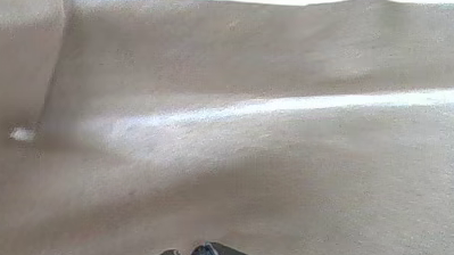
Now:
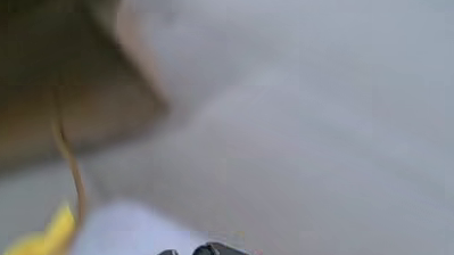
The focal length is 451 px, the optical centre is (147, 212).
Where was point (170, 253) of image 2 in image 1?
on the gripper
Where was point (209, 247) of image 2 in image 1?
on the gripper
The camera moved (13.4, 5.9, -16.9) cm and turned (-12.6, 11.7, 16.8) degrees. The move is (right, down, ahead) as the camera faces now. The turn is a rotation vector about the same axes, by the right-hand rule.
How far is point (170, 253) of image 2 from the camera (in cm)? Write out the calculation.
Same point in image 1: it moves with the camera, so can't triangulate
Depth by eye: about 8.8 cm
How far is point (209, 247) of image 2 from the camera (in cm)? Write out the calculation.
Same point in image 1: it moves with the camera, so can't triangulate
Depth by eye: about 9.0 cm
